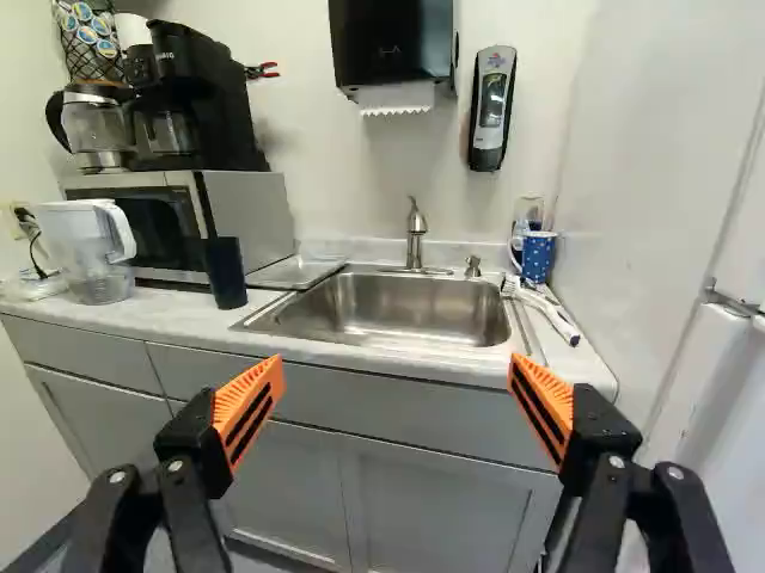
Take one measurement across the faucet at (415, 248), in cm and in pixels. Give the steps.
Real span ≈ 21.1 cm
Edges: (415, 271), (417, 207)
Span in pixels = sqrt((417 - 415)^2 + (271 - 207)^2) = 64 px
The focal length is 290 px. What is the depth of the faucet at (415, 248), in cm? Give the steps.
Depth = focal length * real span / span in pixels = 290 * 21.1 / 64 = 95.6 cm
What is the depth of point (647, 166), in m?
0.402
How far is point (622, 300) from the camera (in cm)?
44.0
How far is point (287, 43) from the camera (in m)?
0.911
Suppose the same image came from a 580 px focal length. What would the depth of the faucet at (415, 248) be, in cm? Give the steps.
Depth = focal length * real span / span in pixels = 580 * 21.1 / 64 = 191.2 cm
